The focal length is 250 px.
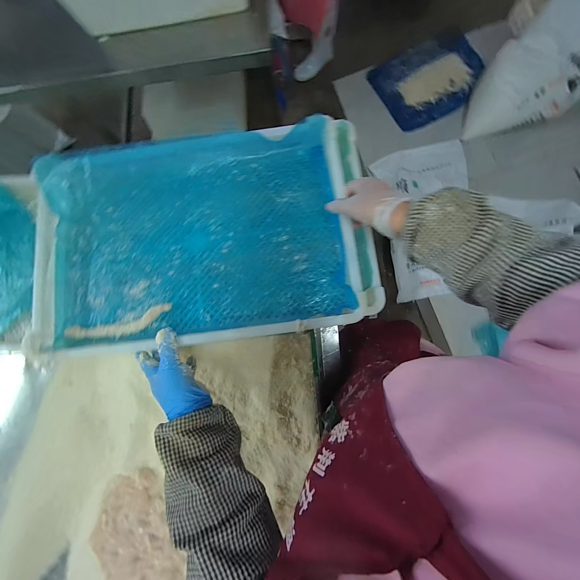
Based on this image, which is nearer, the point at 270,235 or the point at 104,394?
the point at 270,235

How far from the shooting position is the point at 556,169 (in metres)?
1.30

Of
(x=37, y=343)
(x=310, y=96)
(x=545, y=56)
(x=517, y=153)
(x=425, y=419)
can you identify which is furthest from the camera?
(x=310, y=96)

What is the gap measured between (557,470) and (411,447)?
0.289 ft

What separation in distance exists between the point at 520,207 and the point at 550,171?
1.499 ft

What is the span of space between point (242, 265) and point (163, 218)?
19.9 cm

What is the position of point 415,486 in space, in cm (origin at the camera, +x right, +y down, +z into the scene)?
(9.1, 14.2, 18.2)

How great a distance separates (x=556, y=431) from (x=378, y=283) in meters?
0.33

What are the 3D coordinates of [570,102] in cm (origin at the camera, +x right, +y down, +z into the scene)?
(128.5, -85.7, 115.6)

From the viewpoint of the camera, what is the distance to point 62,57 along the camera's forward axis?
3.238 feet

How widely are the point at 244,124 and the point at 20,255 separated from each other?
47.55 inches

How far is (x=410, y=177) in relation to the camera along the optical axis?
1221mm

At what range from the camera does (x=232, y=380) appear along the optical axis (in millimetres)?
509

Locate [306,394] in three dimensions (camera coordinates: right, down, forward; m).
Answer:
(0.034, 0.207, 0.501)

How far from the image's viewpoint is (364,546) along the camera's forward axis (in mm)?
180

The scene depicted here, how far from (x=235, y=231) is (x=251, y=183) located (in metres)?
0.11

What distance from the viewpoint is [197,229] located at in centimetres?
50.4

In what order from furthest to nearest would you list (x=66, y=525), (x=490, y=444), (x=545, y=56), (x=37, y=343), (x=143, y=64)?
(x=545, y=56) → (x=143, y=64) → (x=66, y=525) → (x=37, y=343) → (x=490, y=444)

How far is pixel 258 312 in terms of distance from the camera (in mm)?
467

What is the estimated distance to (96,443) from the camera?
1.770ft

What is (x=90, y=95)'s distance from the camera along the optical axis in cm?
115.7

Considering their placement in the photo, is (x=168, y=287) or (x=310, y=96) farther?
(x=310, y=96)

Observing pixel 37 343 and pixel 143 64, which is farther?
pixel 143 64
